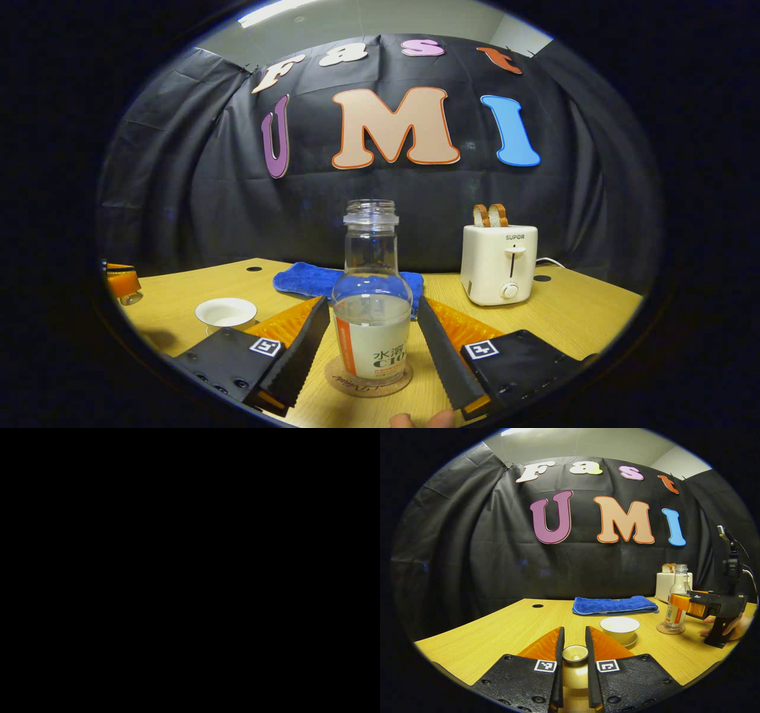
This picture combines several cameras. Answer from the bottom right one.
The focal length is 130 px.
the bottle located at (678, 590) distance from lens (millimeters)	227
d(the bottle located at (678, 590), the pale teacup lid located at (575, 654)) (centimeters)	30.1
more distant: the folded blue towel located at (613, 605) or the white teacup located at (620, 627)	folded blue towel
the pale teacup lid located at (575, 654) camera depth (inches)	3.3
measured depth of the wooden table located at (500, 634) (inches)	10.3
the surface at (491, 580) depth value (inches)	25.0
